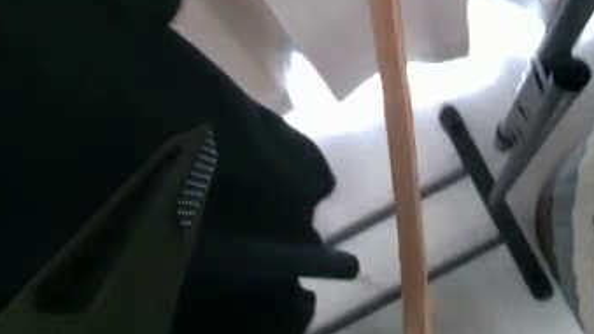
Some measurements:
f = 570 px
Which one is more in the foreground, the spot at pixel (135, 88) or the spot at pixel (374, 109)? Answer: the spot at pixel (135, 88)
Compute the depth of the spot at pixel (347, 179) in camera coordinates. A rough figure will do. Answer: 109 centimeters
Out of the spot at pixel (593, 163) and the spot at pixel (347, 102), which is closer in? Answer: the spot at pixel (593, 163)
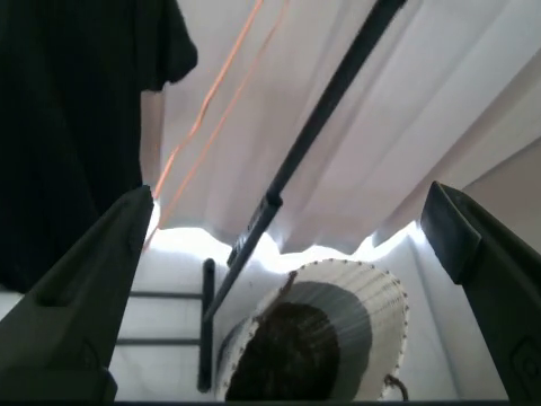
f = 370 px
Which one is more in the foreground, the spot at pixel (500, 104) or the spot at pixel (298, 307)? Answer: the spot at pixel (500, 104)
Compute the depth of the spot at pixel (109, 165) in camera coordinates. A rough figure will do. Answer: 57 centimeters
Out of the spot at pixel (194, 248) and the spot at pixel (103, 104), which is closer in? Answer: the spot at pixel (103, 104)
